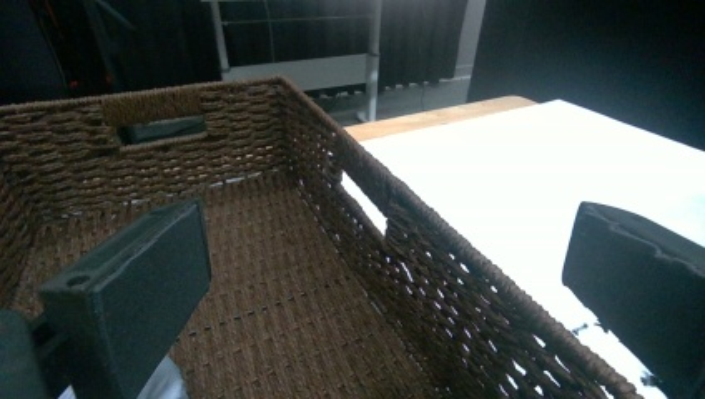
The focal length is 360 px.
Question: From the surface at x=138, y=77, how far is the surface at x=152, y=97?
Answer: 182.2 centimetres.

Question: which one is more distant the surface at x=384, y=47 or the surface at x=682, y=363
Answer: The surface at x=384, y=47.

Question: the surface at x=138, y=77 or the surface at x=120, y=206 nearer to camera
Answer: The surface at x=120, y=206.

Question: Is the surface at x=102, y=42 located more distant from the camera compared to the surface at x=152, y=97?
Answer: Yes.

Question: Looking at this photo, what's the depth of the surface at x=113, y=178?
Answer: 35.9 centimetres.

